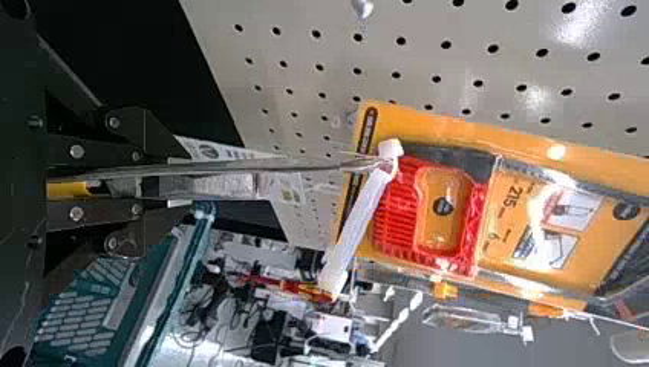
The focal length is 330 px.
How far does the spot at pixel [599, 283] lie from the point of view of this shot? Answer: 23.3 centimeters
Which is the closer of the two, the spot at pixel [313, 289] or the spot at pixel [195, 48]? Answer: the spot at pixel [195, 48]
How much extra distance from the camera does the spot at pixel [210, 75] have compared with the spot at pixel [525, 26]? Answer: 10.3 centimeters
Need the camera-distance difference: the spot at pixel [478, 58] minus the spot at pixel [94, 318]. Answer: -21.8 centimeters
